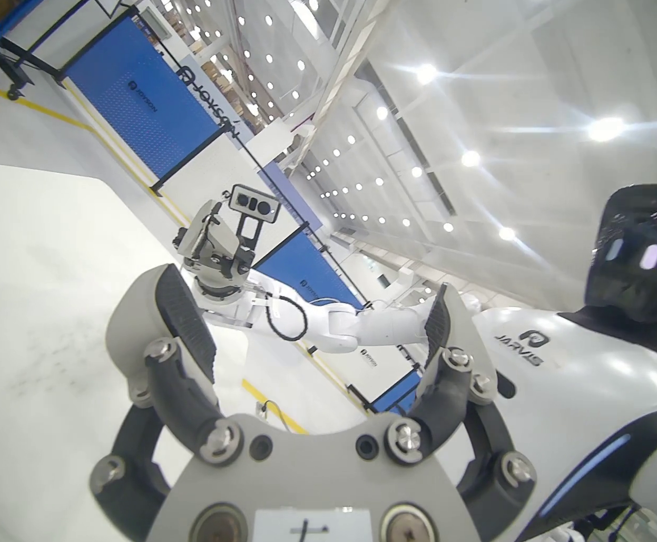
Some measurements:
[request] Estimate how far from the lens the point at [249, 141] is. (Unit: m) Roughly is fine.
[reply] 4.64 metres.
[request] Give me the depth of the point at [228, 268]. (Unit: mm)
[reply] 270 millimetres.
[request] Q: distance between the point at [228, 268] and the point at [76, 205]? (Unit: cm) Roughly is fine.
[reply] 45 centimetres.
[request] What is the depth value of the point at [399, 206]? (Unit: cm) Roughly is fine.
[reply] 611 centimetres.
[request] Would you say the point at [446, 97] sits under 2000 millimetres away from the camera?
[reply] Nope.
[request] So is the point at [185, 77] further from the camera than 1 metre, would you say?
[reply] Yep.
